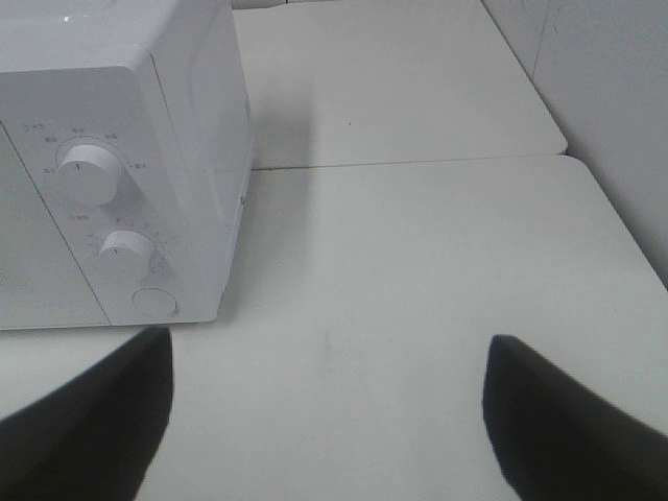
Q1. farther from camera: the spot at pixel (175, 279) or the spot at pixel (361, 53)?
A1. the spot at pixel (361, 53)

Q2. Depth estimate for the spot at pixel (91, 479), please. Roughly is fine.
A2. ~9 centimeters

Q3. am i right that the spot at pixel (564, 427) is further from camera than the spot at pixel (397, 317)
A3. no

Q4. Find out if the spot at pixel (567, 463) is farther than 20 centimeters from the camera
A4. no

Q5. Find the distance between the spot at pixel (397, 317) and the spot at pixel (175, 279). Roughly is fine.
A5. ~19 centimeters

